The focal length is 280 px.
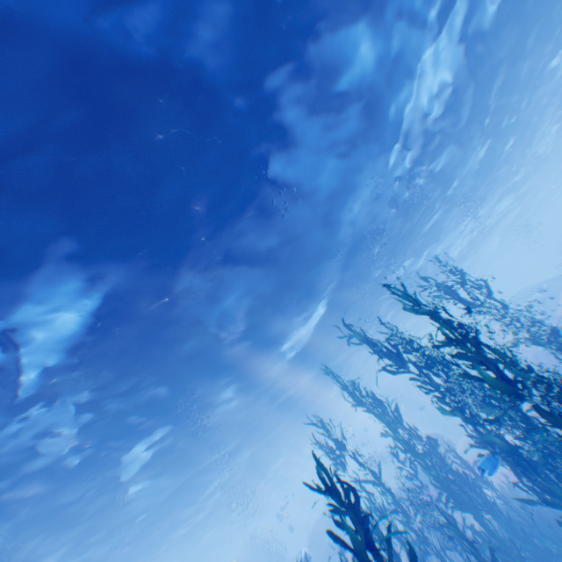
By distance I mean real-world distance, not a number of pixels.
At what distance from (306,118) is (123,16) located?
5165 millimetres

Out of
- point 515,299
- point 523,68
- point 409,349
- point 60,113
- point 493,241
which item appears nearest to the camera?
point 60,113

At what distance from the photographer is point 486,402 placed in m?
6.71

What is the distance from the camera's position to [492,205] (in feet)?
91.7

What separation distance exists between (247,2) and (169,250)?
6.19m

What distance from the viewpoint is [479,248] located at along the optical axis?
36.6m

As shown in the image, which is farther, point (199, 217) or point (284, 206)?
point (284, 206)

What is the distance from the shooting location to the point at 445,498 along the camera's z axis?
349 inches

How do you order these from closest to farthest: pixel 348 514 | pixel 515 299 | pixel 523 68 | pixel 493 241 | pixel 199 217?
1. pixel 348 514
2. pixel 199 217
3. pixel 523 68
4. pixel 515 299
5. pixel 493 241

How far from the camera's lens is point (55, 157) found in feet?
18.3

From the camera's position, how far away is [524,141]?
75.4 feet

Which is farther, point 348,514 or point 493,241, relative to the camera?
point 493,241

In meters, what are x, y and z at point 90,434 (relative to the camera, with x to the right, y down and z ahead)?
(-7.33, 5.91, 10.84)

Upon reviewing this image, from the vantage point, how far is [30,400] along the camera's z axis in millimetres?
8367

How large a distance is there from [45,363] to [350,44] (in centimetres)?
1272

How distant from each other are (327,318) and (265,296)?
7246 millimetres

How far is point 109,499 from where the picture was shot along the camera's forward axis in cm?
1452

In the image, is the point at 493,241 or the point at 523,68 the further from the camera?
the point at 493,241

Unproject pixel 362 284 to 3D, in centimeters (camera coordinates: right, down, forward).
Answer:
(548, 21, 1895)

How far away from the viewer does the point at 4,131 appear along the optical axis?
4.96 meters

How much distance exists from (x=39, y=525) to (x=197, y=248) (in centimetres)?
1431

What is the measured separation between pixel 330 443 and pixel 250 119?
5979 centimetres

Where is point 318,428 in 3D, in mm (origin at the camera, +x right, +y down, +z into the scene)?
(5126, 20322, 38594)
